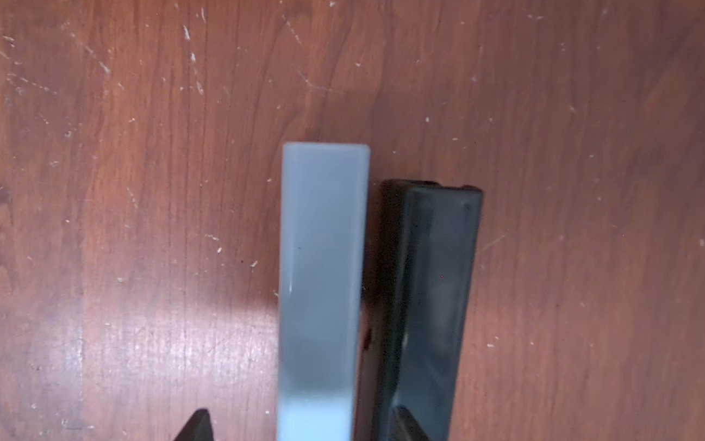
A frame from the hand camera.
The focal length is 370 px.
Is pixel column 470, row 156 at less than 40 cm from the camera? Yes or no?
Yes
Is the slim grey plastic bar at column 322, row 269 at less than 6 cm from the camera? Yes or no?
No
Is pixel column 233, row 136 at less than 9 cm from the camera? Yes or no?
No
Is pixel column 241, row 387 at less than 7 cm from the camera? Yes or no?
No
Is pixel column 546, row 75 at less than 25 cm from the camera? Yes or no?
Yes
Is pixel column 50, row 32 at less than 20 cm from the camera? Yes or no?
Yes
Figure out the depth difference between pixel column 701, row 362 and the closer pixel column 281, row 439
Give it in centimetres.
Around 7.1 cm
